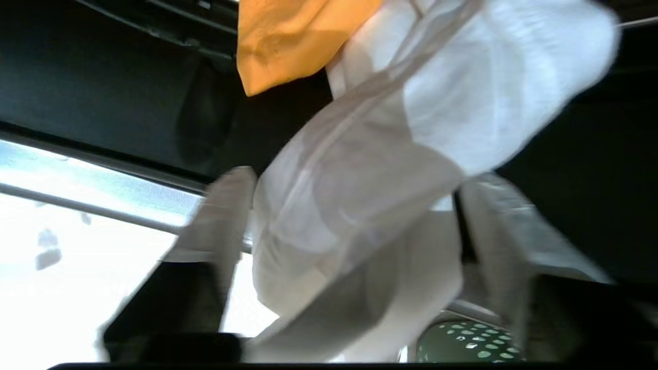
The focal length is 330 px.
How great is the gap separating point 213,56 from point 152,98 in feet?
0.128

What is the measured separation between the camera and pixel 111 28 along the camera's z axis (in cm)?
16.7

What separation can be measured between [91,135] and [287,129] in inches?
3.88

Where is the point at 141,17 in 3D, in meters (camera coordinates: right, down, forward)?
(-0.098, -0.087, 0.171)

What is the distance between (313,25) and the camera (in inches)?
5.25

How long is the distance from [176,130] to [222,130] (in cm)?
2.4

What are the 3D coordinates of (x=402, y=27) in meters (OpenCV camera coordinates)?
(0.028, -0.061, 0.128)

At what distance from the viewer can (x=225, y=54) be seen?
0.183 meters

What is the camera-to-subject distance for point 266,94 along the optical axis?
7.24 inches

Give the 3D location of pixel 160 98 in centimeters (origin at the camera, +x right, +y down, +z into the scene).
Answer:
(-8.9, -4.6, 17.5)

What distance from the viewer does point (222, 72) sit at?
0.598 feet

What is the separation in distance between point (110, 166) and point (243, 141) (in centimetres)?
7.0

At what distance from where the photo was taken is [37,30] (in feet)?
0.505

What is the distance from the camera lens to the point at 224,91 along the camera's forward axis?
18.2 cm

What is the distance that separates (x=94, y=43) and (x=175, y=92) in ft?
0.137

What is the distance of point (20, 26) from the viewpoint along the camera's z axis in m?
0.151

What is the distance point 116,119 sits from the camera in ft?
0.558

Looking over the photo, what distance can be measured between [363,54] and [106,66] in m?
0.130
